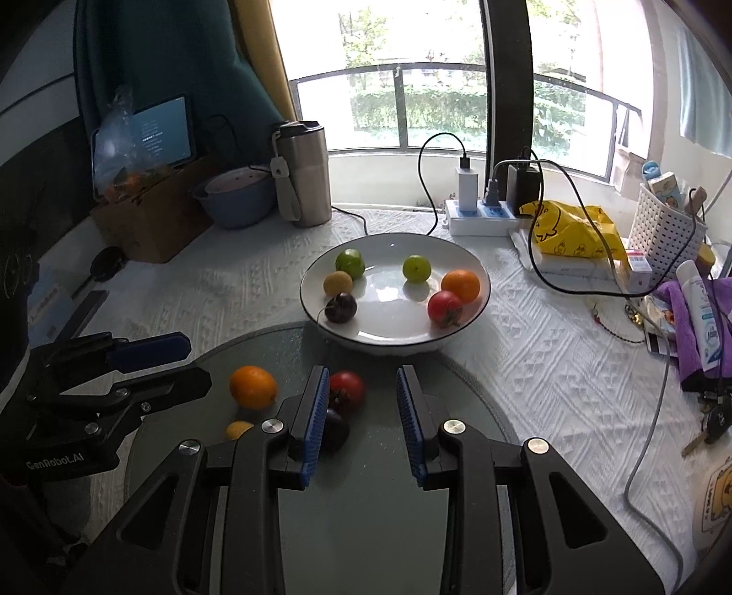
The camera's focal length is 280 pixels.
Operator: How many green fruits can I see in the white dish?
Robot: Two green fruits
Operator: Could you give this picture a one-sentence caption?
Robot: Robot grippers reach over a table set with colorful fruit beside a bright window.
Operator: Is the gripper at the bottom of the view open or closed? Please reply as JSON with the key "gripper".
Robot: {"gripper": "open"}
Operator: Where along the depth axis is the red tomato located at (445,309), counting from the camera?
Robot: It's about 21.7 centimeters away.
